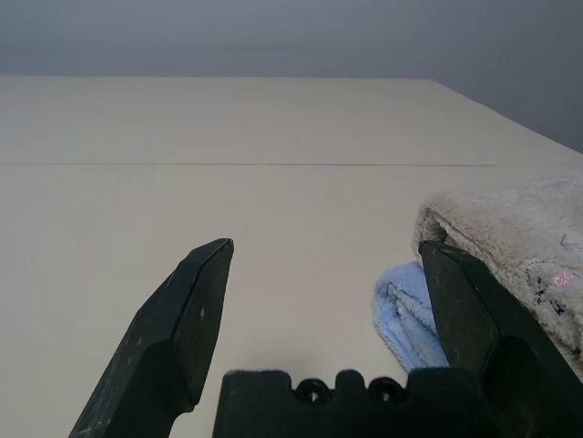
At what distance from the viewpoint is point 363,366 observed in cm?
17.9

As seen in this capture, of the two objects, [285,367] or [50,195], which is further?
[50,195]

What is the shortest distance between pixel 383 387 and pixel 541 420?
3.2 centimetres

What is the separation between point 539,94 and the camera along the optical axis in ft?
3.165

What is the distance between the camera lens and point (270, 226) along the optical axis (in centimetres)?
29.5

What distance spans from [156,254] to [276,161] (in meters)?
0.209

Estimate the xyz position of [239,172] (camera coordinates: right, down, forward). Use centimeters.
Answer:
(-5.2, -5.0, 39.6)

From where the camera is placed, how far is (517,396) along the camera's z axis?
7.3cm

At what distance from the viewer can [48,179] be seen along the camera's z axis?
38.0cm

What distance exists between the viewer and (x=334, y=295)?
0.223 metres

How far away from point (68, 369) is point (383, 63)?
0.905 meters

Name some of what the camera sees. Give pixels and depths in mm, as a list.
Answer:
- blue towel (411, 315): 175 mm

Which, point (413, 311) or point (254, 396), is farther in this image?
point (413, 311)

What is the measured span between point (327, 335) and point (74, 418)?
123 millimetres

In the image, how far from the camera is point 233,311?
0.692 feet

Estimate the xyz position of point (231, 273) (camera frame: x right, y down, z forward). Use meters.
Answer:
(-0.037, 0.037, 0.243)

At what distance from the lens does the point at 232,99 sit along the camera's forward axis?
0.723 m

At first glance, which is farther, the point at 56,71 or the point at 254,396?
the point at 56,71
